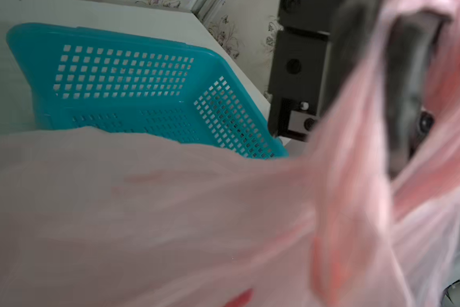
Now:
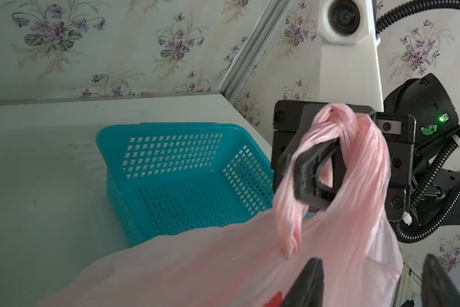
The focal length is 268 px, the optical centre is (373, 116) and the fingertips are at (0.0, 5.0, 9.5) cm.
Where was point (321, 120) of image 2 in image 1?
out of view
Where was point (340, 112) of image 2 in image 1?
out of view
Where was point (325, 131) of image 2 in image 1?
out of view
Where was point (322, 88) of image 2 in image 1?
out of view
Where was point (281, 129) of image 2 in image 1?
[290, 27]
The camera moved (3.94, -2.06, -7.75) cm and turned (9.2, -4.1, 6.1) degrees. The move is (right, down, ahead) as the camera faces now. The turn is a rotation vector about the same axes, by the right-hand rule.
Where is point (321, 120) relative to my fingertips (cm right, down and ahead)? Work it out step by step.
Match in image 1: out of view, so can't triangulate
Depth: about 13.2 cm
Right of the camera = (x - centre x) * depth / focal length = (321 - 373) * 13.2 / 268 = -2.6 cm
Down from the camera = (y - centre y) * depth / focal length = (120 - 116) * 13.2 / 268 = 0.2 cm
From the fingertips = (right, down, depth) - fingertips = (-2.6, 0.2, 13.2) - (0.0, 5.0, 9.5) = (-2.6, -4.8, 3.7) cm
Is that point where the fingertips would close? no
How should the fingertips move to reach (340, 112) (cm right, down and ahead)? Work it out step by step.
Match in image 1: out of view, so can't triangulate
Depth: about 13.4 cm
Right of the camera = (x - centre x) * depth / focal length = (340 - 373) * 13.4 / 268 = -1.6 cm
Down from the camera = (y - centre y) * depth / focal length = (112 - 116) * 13.4 / 268 = -0.2 cm
From the fingertips = (right, down, depth) - fingertips = (-1.6, -0.2, 13.4) - (0.0, 5.0, 9.5) = (-1.6, -5.2, 3.9) cm
Is that point where the fingertips would close? no
